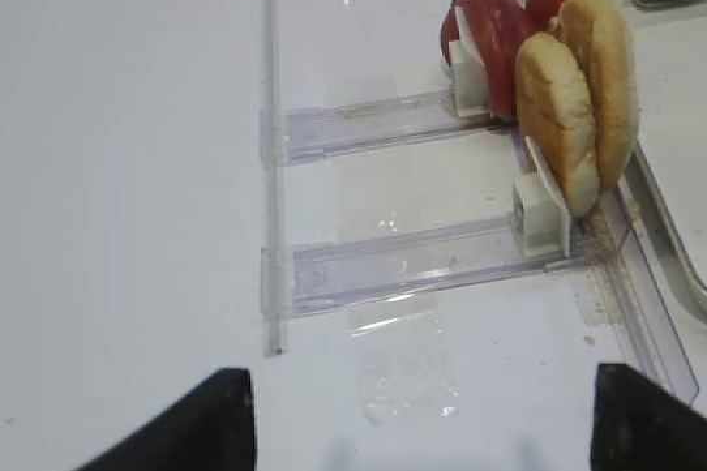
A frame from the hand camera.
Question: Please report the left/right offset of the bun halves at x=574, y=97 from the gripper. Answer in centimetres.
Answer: right by 6.5 centimetres

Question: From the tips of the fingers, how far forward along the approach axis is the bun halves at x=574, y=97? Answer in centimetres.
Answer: 16.9 centimetres

